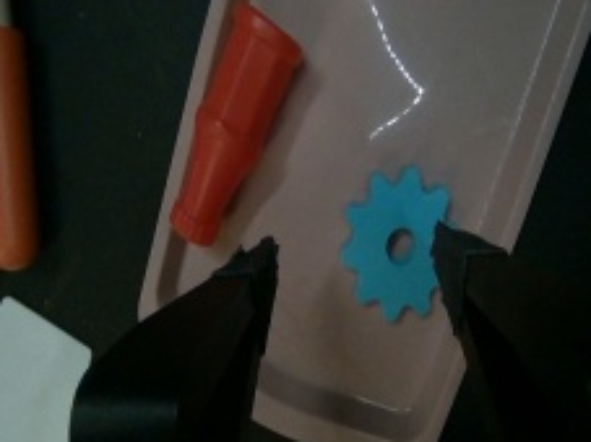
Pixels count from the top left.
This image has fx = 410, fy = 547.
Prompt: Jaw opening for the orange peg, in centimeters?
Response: 2.8

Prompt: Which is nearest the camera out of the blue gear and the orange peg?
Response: orange peg

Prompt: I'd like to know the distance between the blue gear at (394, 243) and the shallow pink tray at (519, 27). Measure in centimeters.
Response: 9.1

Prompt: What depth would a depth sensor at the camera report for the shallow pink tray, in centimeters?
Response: 18.0

